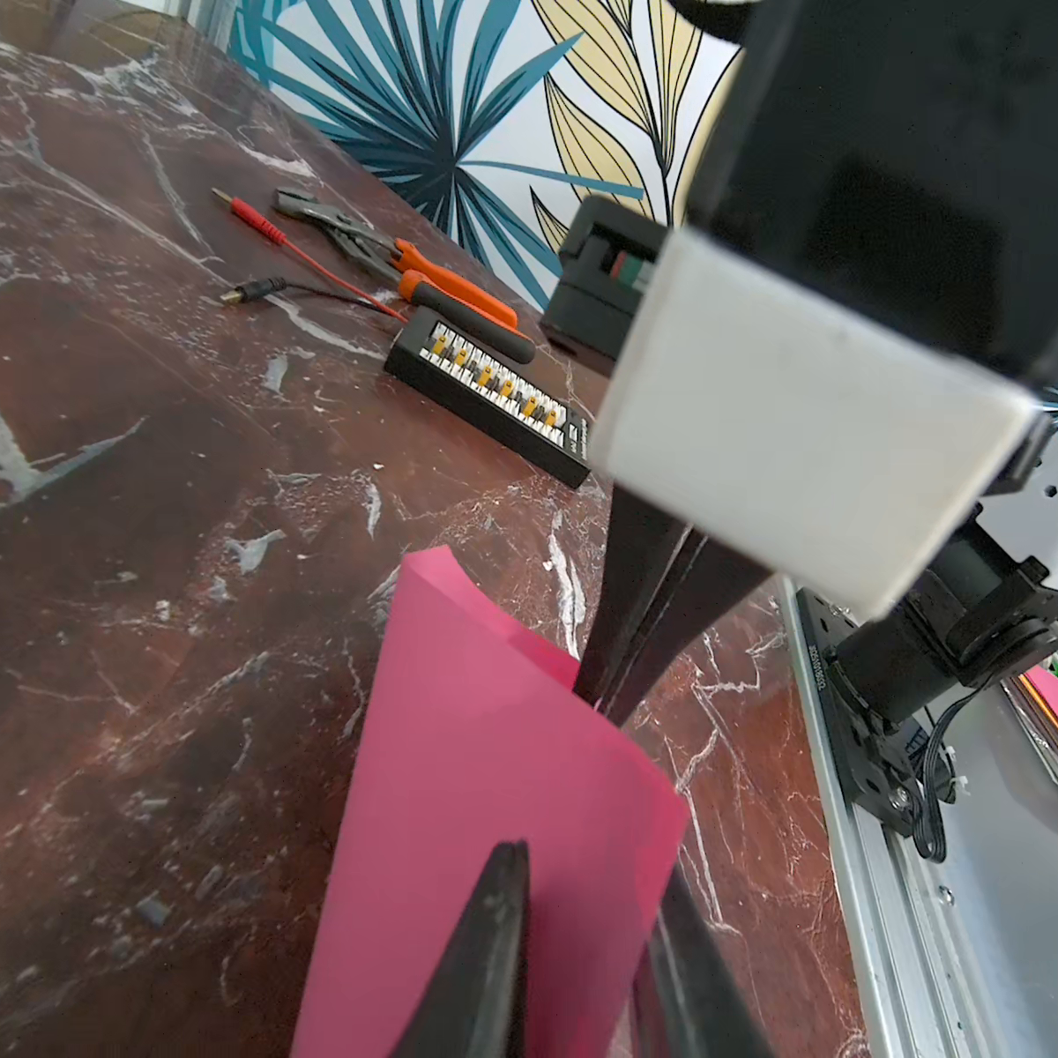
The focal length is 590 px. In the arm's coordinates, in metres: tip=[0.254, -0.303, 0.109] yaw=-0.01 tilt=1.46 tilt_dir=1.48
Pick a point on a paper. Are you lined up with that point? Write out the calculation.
Paper: pixel (569, 795)
Where the gripper would land if it went straight down: (576, 861)
Offset right in the picture ≈ -0.006 m
Offset up in the picture ≈ 0.005 m
Picture right, in the arm's axes = (cos(yaw), sin(yaw)) = (cos(-0.01), sin(-0.01)) = (1.000, -0.010)
Picture up, in the arm's axes = (-sin(yaw), cos(yaw)) = (0.010, 1.000)
Move = offset right × picture right + offset up × picture up = -0.006 × (1.000, -0.010) + 0.005 × (0.010, 1.000) = (-0.006, 0.005) m
Goal = tip + move = (0.254, -0.303) + (-0.006, 0.005) = (0.248, -0.298) m
Distance to move = √((-0.006)² + 0.005²) = 0.008 m
Lined up (within 0.02 m)? 0.008 < 0.02, so yes
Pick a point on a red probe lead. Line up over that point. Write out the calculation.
Red probe lead: pixel (245, 211)
Where the gripper would land if it went straight down: (576, 861)
Offset right in the picture ≈ -0.193 m
Offset up in the picture ≈ 0.361 m
Picture right, in the arm's axes = (cos(yaw), sin(yaw)) = (cos(-0.01), sin(-0.01)) = (1.000, -0.010)
Picture up, in the arm's axes = (-sin(yaw), cos(yaw)) = (0.010, 1.000)
Move = offset right × picture right + offset up × picture up = -0.193 × (1.000, -0.010) + 0.361 × (0.010, 1.000) = (-0.189, 0.363) m
Goal = tip + move = (0.254, -0.303) + (-0.189, 0.363) = (0.065, 0.060) m
Distance to move = √((-0.189)² + 0.363²) = 0.409 m
Lined up already (within 0.02 m)? 0.409 ≥ 0.02, so no
